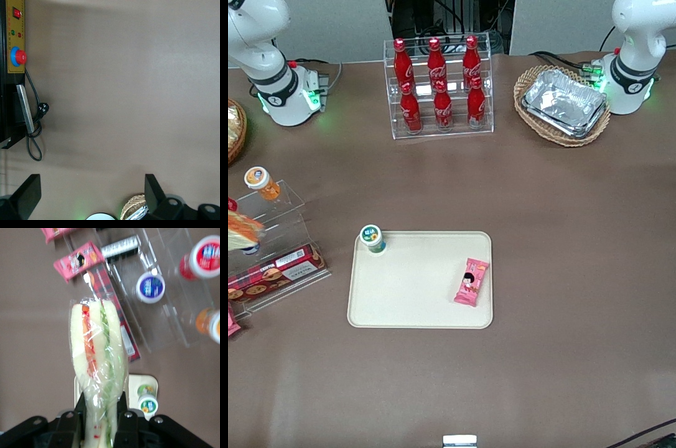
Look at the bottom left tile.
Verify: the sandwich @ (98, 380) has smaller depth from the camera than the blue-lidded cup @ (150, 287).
yes
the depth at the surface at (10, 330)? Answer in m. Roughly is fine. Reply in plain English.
The estimated depth of the surface at (10, 330) from the camera is 0.57 m.
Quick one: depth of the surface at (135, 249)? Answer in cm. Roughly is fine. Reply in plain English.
The z-distance from the camera to the surface at (135, 249) is 36 cm.
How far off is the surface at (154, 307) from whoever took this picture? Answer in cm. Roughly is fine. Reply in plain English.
Relative to the camera, the surface at (154, 307) sits at a depth of 50 cm.
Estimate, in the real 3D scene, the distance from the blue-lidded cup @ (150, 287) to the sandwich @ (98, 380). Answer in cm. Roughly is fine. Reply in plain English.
The blue-lidded cup @ (150, 287) and the sandwich @ (98, 380) are 25 cm apart.
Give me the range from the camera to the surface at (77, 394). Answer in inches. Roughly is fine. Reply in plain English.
From where the picture was taken, the surface at (77, 394) is about 23 in away.
